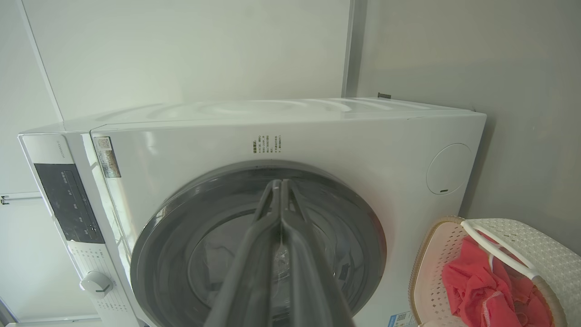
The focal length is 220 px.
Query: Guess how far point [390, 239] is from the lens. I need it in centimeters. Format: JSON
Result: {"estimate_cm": 49.0}
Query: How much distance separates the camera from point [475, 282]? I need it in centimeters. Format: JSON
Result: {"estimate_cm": 38.1}
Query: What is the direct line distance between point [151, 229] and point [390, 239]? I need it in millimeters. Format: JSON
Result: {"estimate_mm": 472}
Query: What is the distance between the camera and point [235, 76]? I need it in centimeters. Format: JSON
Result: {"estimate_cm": 84.6}
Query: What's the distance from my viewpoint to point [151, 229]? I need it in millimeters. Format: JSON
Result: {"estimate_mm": 373}
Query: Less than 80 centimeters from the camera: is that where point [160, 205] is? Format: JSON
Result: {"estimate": true}
